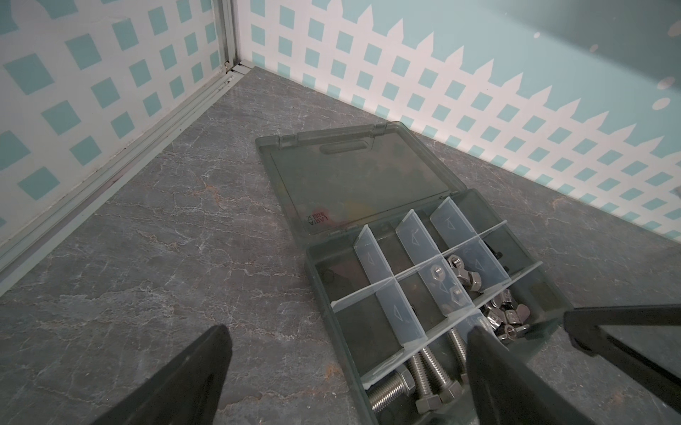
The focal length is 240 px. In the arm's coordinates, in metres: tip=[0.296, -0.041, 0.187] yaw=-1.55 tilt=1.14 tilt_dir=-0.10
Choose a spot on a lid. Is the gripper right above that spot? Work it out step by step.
Lid: pixel (348, 176)
Where the gripper would land: (294, 377)
Error right in the image ≈ 0.057 m
Error up in the image ≈ 0.261 m
Image right, in the arm's axes = (cos(yaw), sin(yaw)) = (cos(-1.55), sin(-1.55)) = (0.021, -1.000)
Image up, in the arm's axes = (-sin(yaw), cos(yaw)) = (1.000, 0.021)
Move = error right × image right + error up × image up = 0.057 × (0.021, -1.000) + 0.261 × (1.000, 0.021) = (0.262, -0.052) m
New position = tip + move = (0.296, -0.041) + (0.262, -0.052) = (0.558, -0.093) m
Distance to move = √(0.262² + (-0.052)²) = 0.267 m
Lined up (within 0.02 m)? 0.267 ≥ 0.02, so no
